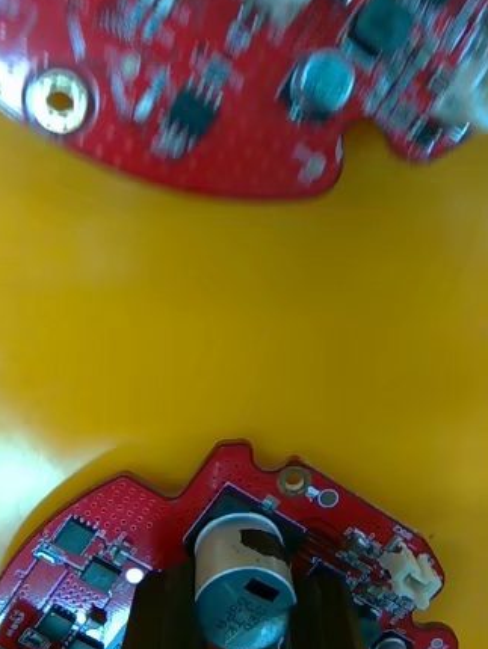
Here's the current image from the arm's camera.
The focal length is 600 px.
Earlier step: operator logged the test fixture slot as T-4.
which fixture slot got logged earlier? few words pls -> Slot T-4
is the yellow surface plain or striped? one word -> Plain
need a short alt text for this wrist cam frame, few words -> Red circuit boards on a yellow surface
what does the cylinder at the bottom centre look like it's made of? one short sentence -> It looks like it's made of metal.
what's the real distance the surface at (123, 275) to the round red circuit board at (80, 571)
In millimeters, please. Answer in a sentence. -> The distance is about 53 mm.
